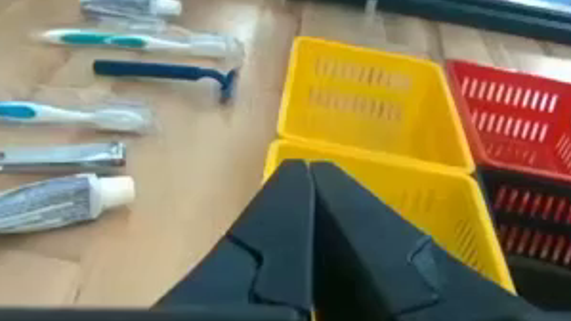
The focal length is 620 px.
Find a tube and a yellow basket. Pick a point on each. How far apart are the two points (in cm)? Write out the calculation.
Tube: pixel (48, 205), depth ~ 32.6 cm
Yellow basket: pixel (367, 102), depth ~ 48.6 cm
Gap across the image ~ 20.1 cm
Depth gap = 48.6 - 32.6 = 16.0 cm
Straight-line distance = sqrt(gap across the image**2 + depth gap**2) = sqrt(20.1**2 + 16.0**2) = 25.7 cm
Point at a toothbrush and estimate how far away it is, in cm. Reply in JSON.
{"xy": [117, 119], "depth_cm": 42.0}
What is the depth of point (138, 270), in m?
0.318
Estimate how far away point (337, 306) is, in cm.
8.1
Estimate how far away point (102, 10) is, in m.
0.588
